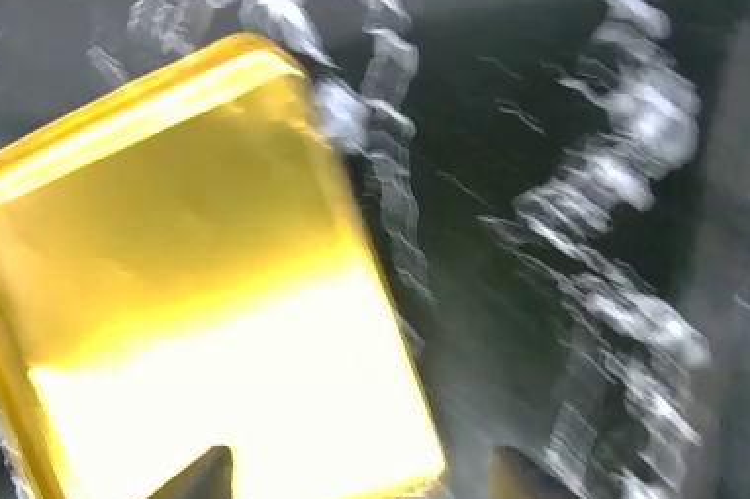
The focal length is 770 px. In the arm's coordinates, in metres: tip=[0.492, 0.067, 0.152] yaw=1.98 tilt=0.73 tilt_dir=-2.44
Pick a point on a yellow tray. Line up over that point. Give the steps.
Yellow tray: pixel (155, 269)
Going straight down, the gripper lands at: (461, 347)
Offset right in the picture: about -0.123 m
Offset up in the picture: about 0.028 m
Picture right, in the arm's axes = (cos(yaw), sin(yaw)) = (cos(1.98), sin(1.98)) = (-0.398, 0.917)
Picture up, in the arm's axes = (-sin(yaw), cos(yaw)) = (-0.917, -0.398)
Move = offset right * picture right + offset up * picture up = -0.123 * (-0.398, 0.917) + 0.028 * (-0.917, -0.398) = (0.023, -0.124) m
Target = tip + move = (0.492, 0.067) + (0.023, -0.124) = (0.515, -0.057) m
Length of the move = sqrt(0.023^2 + (-0.124)^2) = 0.126 m
Lined up already (within 0.02 m)? 0.126 >= 0.02, so no
